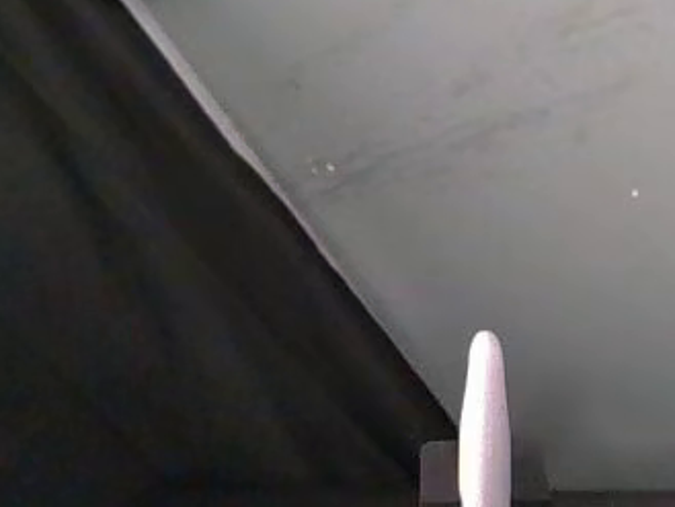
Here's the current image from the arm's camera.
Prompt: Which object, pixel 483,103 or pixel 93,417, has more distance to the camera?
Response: pixel 93,417

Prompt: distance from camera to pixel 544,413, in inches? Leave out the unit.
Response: 37.9

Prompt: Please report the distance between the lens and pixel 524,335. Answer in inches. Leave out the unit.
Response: 35.3

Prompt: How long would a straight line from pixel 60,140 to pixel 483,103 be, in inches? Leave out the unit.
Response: 18.8

